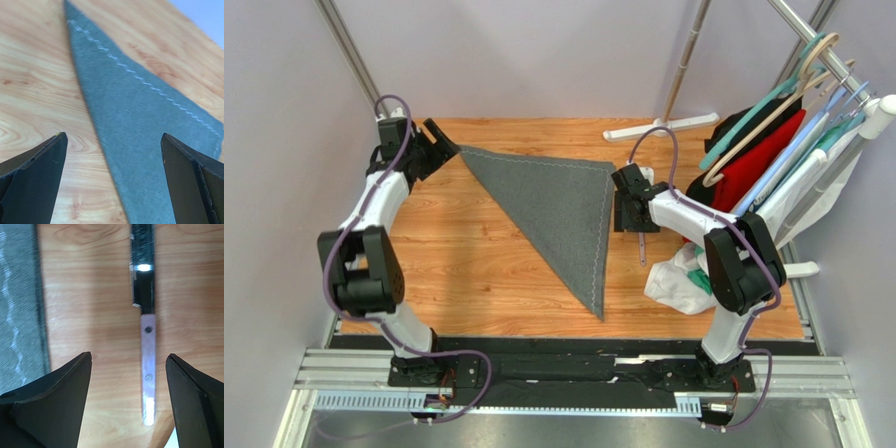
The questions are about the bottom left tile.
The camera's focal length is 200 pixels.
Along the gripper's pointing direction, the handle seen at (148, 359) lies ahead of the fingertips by 14 mm.
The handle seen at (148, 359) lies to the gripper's right.
